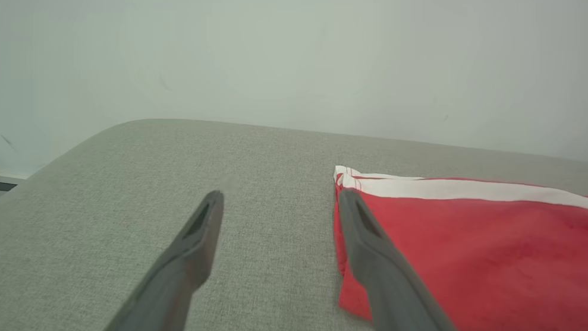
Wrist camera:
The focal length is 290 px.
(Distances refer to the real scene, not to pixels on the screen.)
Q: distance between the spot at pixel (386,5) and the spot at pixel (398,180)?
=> 39 cm.
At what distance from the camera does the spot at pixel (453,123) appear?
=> 63 cm.
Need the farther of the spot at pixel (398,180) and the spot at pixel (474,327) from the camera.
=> The spot at pixel (398,180).
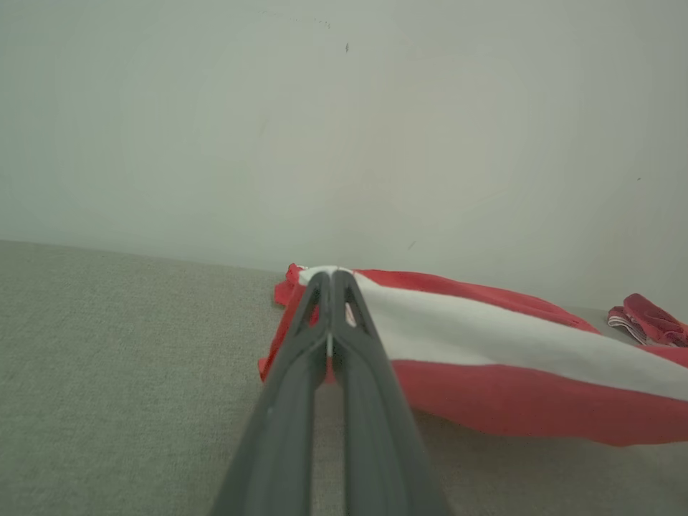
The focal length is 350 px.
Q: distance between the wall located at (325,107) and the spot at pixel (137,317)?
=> 36 cm.
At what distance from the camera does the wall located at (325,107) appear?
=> 48 cm.
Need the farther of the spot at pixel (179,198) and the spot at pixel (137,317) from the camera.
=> The spot at pixel (179,198).
